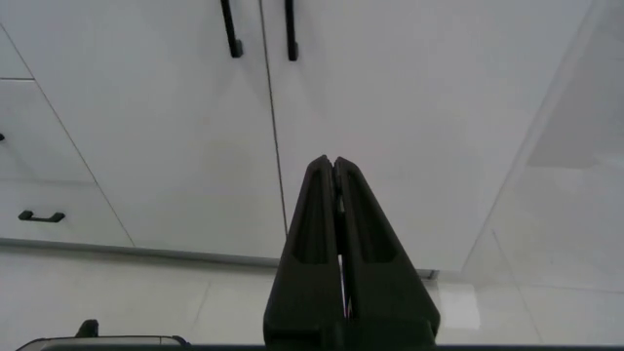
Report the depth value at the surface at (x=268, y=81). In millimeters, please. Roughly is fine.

It's about 496 mm away.

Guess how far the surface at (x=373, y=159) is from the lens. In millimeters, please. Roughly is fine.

The camera is 553 mm from the surface at (x=373, y=159).

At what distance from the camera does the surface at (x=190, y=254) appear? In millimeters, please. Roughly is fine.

Depth: 873 mm.

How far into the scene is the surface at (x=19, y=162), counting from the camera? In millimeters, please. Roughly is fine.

654 mm or so.

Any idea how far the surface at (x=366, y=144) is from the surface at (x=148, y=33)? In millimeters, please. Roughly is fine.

Around 372 mm.

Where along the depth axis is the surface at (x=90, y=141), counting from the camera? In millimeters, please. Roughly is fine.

Roughly 595 mm.

